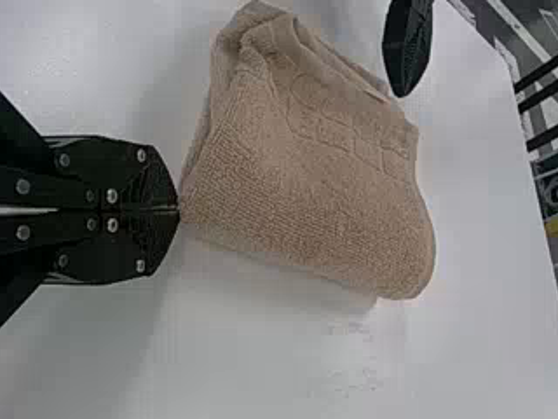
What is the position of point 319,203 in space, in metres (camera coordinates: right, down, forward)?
(0.025, -0.004, 0.226)

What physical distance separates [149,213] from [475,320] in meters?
0.30

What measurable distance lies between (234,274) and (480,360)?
23.4 centimetres

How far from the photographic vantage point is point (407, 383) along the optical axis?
0.849 feet

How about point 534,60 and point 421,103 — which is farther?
point 534,60

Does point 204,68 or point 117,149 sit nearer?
point 117,149

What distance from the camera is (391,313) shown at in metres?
0.28

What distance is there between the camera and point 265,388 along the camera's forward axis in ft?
0.68

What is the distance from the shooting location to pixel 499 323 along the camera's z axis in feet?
1.14

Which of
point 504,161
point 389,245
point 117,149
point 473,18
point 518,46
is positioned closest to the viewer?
point 117,149

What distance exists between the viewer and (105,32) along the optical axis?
24.8 centimetres

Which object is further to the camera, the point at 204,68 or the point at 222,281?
the point at 204,68

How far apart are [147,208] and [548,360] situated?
1.363 ft

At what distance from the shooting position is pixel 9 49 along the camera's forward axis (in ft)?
0.69

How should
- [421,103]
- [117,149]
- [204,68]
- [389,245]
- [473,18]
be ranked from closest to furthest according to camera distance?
[117,149], [389,245], [204,68], [421,103], [473,18]

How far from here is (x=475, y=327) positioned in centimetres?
32.5

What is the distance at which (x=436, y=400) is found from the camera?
0.875ft

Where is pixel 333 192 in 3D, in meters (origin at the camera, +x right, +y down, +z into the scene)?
(0.035, -0.010, 0.238)

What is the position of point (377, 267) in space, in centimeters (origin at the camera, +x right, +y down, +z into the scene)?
(6.4, 3.8, 24.1)

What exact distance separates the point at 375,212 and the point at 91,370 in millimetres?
180

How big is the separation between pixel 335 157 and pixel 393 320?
0.13m

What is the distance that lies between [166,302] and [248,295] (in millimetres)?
47

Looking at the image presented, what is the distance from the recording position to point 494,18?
13.852 ft
